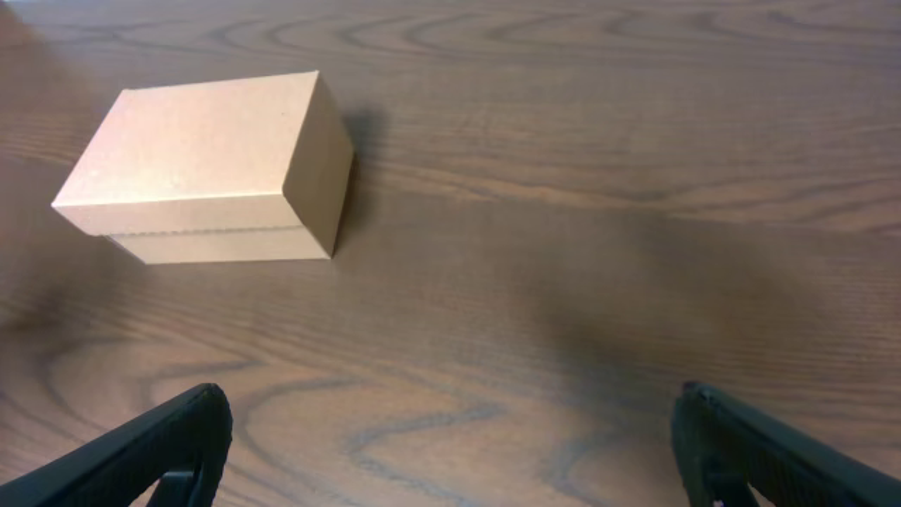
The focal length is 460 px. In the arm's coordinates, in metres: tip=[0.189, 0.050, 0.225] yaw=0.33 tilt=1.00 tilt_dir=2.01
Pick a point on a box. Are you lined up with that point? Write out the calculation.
Box: at (207, 180)
Where the gripper would land if lowered vertically: (507, 501)
Offset right in the image ~ -0.201 m
Offset up in the image ~ 0.200 m
Image right, in the arm's axes = (cos(yaw), sin(yaw)) = (cos(0.33), sin(0.33)) = (0.946, 0.324)
Image up, in the arm's axes = (-sin(yaw), cos(yaw)) = (-0.324, 0.946)
Move = offset right * image right + offset up * image up = -0.201 * (0.946, 0.324) + 0.200 * (-0.324, 0.946) = (-0.255, 0.124) m
Goal = tip + move = (0.189, 0.050) + (-0.255, 0.124) = (-0.066, 0.174) m
Distance to move = sqrt((-0.255)**2 + 0.124**2) = 0.284 m
Lined up (within 0.02 m)? 0.284 >= 0.02, so no
